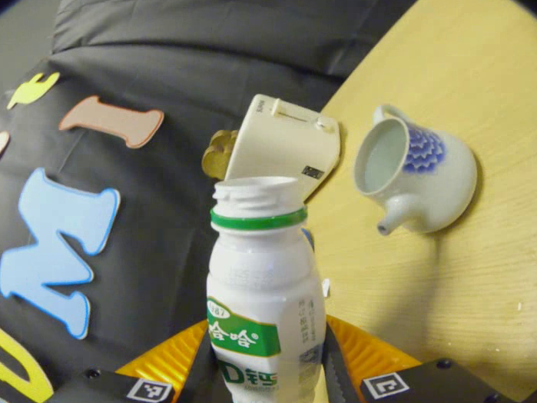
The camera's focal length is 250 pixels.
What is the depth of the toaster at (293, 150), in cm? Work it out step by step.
Actual size ~ 16.2 cm
Opposite edges: (237, 134), (337, 164)
Size in the image = sqrt((337 - 237)**2 + (164 - 134)**2) = 104 px
Depth = focal length * actual size / size in the image = 250 * 16.2 / 104 = 38.9 cm
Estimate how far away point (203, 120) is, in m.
0.612
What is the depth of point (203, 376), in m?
0.081
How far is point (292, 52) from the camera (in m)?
0.451
